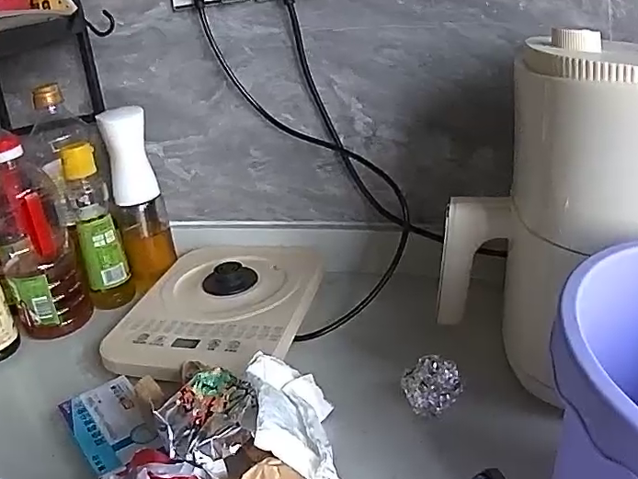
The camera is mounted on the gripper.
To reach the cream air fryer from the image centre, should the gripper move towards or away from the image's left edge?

Away from.

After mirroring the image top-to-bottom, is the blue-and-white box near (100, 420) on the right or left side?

Left.

